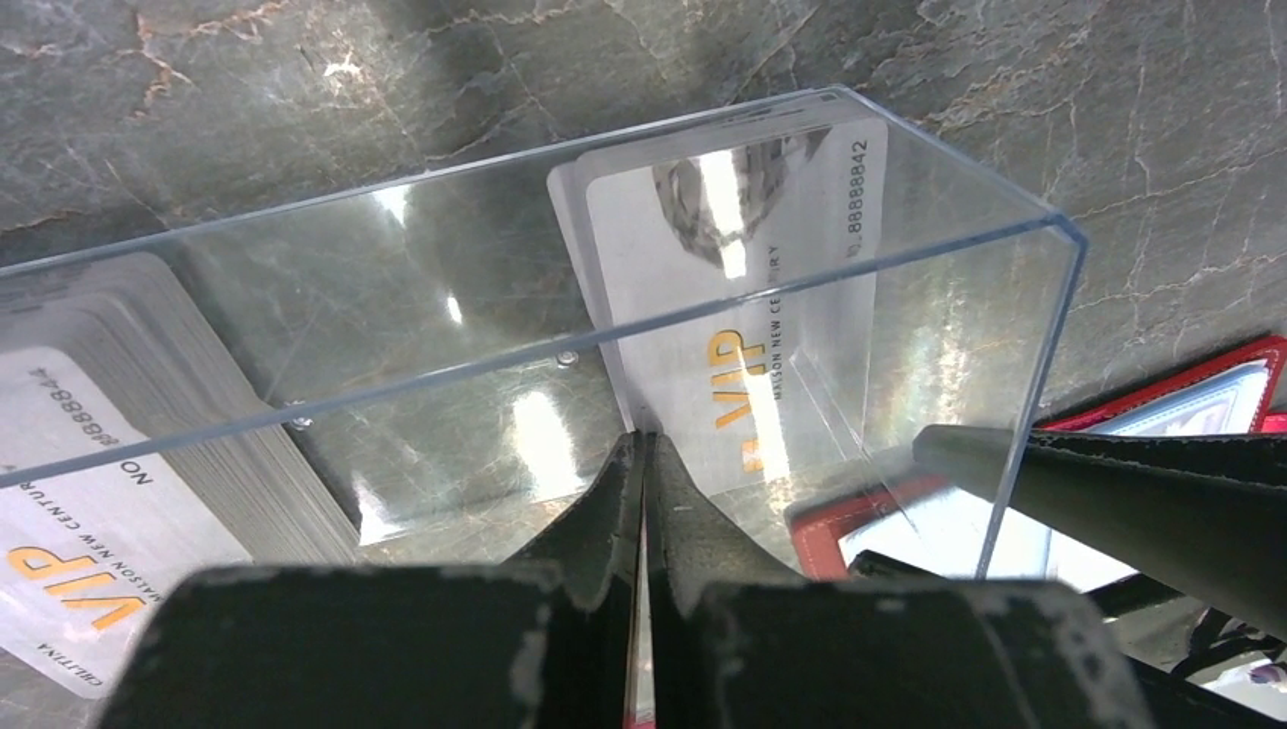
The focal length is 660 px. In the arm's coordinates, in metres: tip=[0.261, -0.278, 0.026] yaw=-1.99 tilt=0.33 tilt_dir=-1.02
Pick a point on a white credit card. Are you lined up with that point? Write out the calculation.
White credit card: at (110, 530)
Spot straight below the gripper: (632, 401)
Gap right in the picture ≈ -0.100 m
Gap up in the picture ≈ 0.010 m (measured parallel to the ground, though from here the point appears below the landing spot)
Picture right, in the arm's axes = (cos(yaw), sin(yaw)) = (cos(-1.99), sin(-1.99)) = (-0.407, -0.913)
Picture up, in the arm's axes = (-sin(yaw), cos(yaw)) = (0.913, -0.407)
Move = gap right × picture right + gap up × picture up = -0.100 × (-0.407, -0.913) + 0.010 × (0.913, -0.407) = (0.050, 0.087) m
Goal = tip + move = (0.261, -0.278) + (0.050, 0.087) = (0.311, -0.191) m
Distance to move = √(0.050² + 0.087²) = 0.100 m
Lined up (within 0.02 m)? 0.100 ≥ 0.02, so no
